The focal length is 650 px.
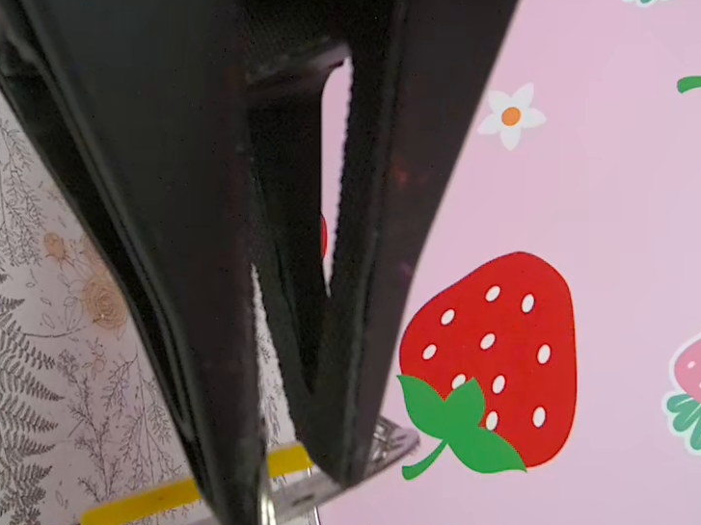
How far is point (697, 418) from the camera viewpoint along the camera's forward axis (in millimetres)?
544

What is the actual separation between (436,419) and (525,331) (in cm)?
11.3

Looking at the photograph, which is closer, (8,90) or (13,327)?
(8,90)

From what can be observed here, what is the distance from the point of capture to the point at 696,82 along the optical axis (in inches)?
23.36

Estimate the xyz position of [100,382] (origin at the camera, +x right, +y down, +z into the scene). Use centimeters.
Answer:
(-18.2, 8.1, 45.3)

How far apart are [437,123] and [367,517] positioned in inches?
24.16

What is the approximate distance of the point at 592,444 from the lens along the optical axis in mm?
575

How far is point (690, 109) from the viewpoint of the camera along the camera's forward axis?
0.59 meters

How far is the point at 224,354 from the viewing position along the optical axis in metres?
0.08

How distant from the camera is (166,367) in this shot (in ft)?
0.32

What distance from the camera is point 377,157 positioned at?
82mm

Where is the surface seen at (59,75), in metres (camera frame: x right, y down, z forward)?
(-0.030, -0.018, 0.062)

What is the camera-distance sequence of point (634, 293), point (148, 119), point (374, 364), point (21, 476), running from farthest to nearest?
point (634, 293) → point (21, 476) → point (374, 364) → point (148, 119)

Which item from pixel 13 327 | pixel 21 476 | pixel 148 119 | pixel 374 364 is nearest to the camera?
pixel 148 119

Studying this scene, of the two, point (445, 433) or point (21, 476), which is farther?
point (445, 433)

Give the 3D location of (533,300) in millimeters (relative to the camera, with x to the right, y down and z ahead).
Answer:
(162, 31, 620)

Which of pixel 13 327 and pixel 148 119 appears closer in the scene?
pixel 148 119

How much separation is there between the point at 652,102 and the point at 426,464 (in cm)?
36.8

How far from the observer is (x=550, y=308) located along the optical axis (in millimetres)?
612

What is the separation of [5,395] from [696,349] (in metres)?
0.51

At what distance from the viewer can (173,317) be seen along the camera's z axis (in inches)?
3.01

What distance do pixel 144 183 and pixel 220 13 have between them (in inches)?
0.73

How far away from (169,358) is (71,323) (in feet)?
1.30
